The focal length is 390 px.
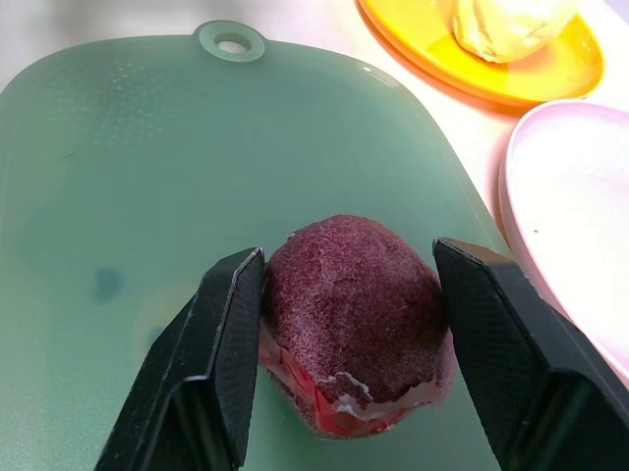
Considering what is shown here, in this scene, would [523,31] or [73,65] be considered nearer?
[73,65]

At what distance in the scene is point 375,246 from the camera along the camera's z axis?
95mm

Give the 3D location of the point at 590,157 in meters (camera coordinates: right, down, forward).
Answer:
(0.182, -0.051, 0.250)

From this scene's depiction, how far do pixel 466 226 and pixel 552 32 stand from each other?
0.170m

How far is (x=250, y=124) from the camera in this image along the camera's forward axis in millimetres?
186

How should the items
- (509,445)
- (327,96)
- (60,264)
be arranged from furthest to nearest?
1. (327,96)
2. (60,264)
3. (509,445)

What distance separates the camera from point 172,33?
207 millimetres

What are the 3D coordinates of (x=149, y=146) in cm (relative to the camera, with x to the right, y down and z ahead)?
(-6.8, -3.8, 16.4)

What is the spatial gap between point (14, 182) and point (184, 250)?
67mm

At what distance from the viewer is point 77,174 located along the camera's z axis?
5.86 inches

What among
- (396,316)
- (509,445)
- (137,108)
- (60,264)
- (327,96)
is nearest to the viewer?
(509,445)

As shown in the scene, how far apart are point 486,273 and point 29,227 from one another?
0.145 meters

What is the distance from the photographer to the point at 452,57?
0.888ft

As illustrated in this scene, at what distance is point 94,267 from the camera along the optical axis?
5.22 inches

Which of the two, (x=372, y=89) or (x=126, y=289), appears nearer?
(x=126, y=289)

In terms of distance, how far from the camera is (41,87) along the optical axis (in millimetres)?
165

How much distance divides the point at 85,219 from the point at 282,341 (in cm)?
9.6

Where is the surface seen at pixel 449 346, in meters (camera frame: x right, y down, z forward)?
(0.034, 0.027, 0.094)

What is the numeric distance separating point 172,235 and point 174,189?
2.1 centimetres

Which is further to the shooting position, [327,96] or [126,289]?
[327,96]

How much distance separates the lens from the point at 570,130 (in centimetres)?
25.2

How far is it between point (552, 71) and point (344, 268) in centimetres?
29.6

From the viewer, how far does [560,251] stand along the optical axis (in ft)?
0.648
